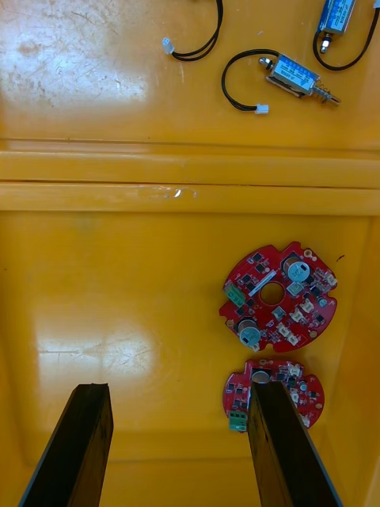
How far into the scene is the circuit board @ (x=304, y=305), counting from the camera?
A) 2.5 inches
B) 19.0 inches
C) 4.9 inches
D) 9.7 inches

D)

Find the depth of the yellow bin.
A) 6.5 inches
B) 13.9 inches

A)

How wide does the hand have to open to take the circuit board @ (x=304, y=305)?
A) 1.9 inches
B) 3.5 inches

B)

